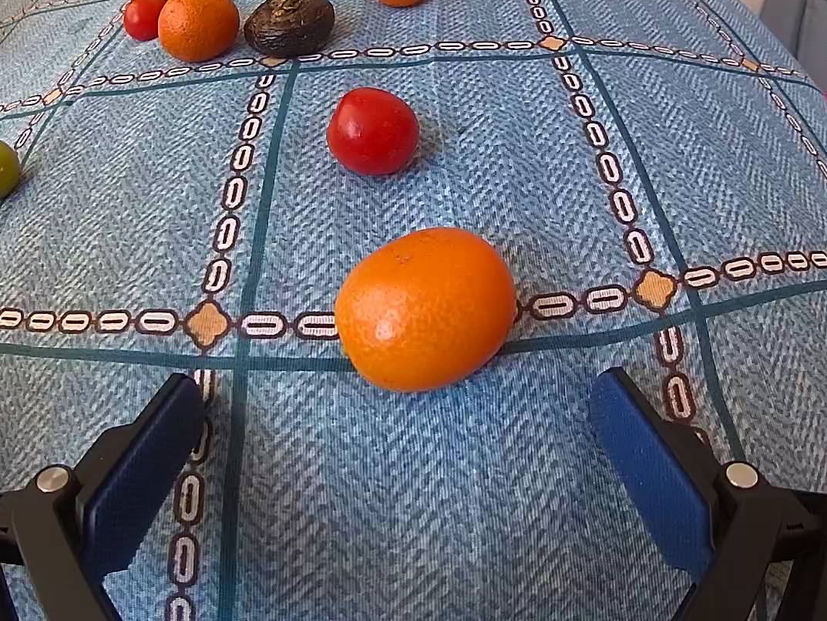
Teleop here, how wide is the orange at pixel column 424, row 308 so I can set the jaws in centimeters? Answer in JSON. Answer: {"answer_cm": 4.0}
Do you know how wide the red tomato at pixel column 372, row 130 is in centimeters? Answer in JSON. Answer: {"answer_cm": 2.7}
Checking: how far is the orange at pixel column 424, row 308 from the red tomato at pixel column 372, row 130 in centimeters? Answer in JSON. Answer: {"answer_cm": 6.6}
